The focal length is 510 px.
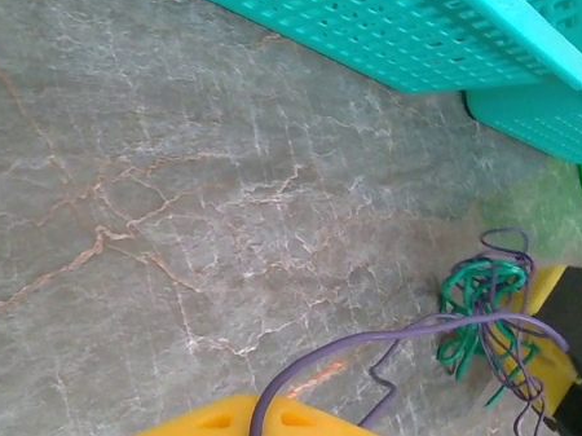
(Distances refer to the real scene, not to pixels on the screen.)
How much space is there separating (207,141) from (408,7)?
0.305ft

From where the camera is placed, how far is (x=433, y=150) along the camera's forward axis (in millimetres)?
343

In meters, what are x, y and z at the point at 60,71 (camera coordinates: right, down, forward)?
(-0.079, -0.050, 0.168)

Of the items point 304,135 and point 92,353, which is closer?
point 92,353

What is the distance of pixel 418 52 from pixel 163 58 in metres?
0.121

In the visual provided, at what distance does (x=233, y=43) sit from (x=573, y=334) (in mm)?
214

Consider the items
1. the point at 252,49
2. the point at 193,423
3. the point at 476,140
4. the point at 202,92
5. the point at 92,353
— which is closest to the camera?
the point at 193,423

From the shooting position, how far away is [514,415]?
36.5cm

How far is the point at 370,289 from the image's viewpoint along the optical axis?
27.1 centimetres

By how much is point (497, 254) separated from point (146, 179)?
29.1 cm

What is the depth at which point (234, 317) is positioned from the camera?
8.05 inches

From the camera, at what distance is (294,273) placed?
9.19 inches

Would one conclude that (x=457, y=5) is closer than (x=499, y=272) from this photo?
Yes

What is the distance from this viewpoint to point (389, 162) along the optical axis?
0.998 feet

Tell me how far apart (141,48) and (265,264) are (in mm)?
102

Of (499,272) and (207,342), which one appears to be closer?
(207,342)

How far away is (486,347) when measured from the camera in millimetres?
326

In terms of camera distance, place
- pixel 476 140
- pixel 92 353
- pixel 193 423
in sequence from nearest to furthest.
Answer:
pixel 193 423 → pixel 92 353 → pixel 476 140

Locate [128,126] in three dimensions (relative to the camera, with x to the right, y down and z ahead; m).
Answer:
(-0.060, -0.034, 0.184)

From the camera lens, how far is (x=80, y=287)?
16.2cm

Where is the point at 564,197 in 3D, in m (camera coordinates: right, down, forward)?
(0.263, -0.020, 0.513)

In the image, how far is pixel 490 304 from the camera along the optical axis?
1.000 feet

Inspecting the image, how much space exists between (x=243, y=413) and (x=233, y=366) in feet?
0.406
